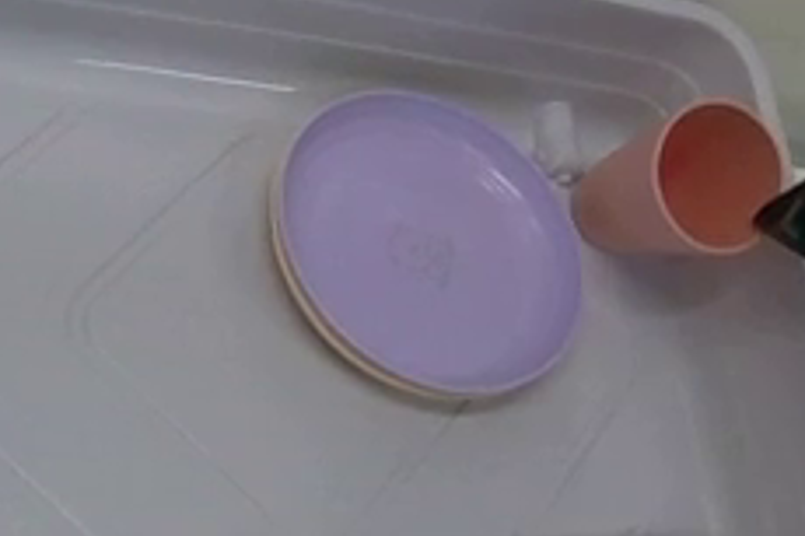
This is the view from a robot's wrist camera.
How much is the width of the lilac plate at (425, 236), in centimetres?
19.6
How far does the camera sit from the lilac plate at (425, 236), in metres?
0.821
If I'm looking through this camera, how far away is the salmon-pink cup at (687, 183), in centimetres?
81.5
